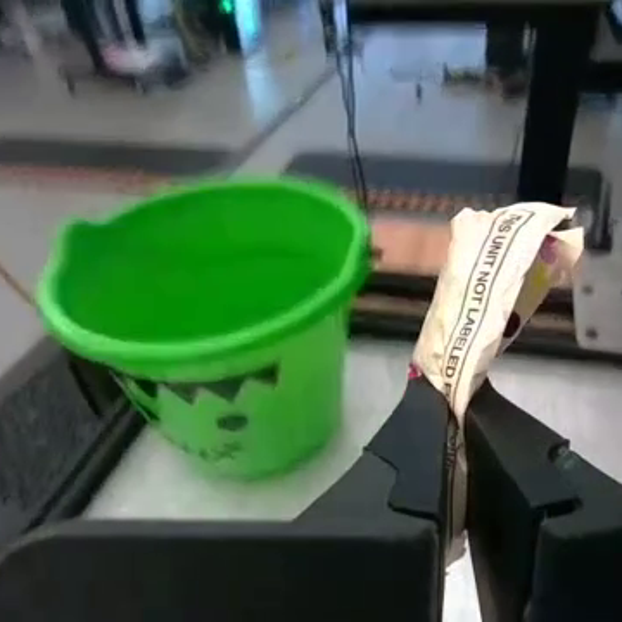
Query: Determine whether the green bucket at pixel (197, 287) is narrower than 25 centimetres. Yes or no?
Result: yes
